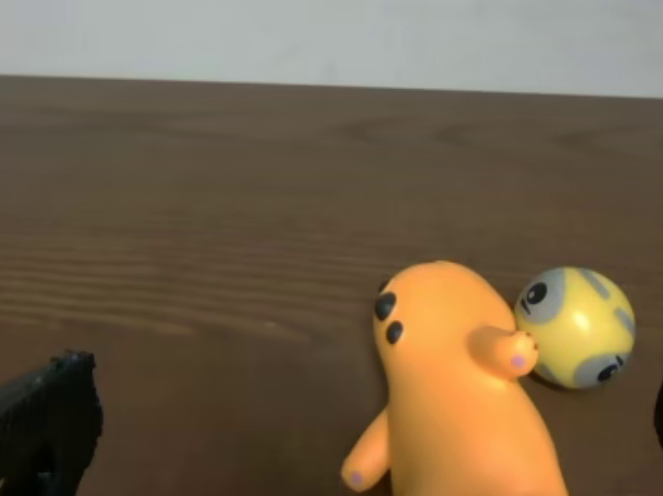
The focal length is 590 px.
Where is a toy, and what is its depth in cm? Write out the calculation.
Pixel: (573, 306)
Opposite edges: (553, 268), (602, 383)
Span in pixels = sqrt((602 - 553)**2 + (383 - 268)**2) = 125 px
Actual span ~ 5.9 cm
Distance from the camera = focal length * actual span / span in pixels = 590 * 5.9 / 125 = 27.8 cm
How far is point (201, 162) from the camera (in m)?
0.47
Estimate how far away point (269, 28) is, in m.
0.58
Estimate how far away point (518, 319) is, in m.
0.30
